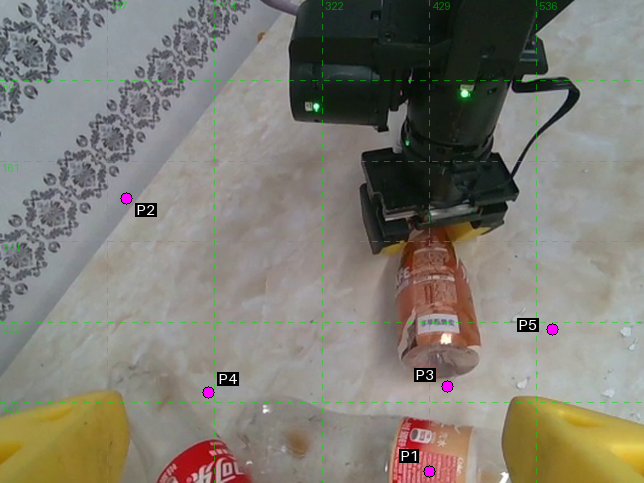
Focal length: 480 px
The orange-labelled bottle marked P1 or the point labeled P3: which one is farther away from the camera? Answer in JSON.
{"value": "point labeled P3"}
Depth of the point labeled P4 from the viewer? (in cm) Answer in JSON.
{"value_cm": 43.6}
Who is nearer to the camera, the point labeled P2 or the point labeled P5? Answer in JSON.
{"value": "point labeled P5"}
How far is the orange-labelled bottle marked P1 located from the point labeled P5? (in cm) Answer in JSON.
{"value_cm": 15.2}
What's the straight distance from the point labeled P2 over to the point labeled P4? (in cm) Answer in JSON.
{"value_cm": 31.8}
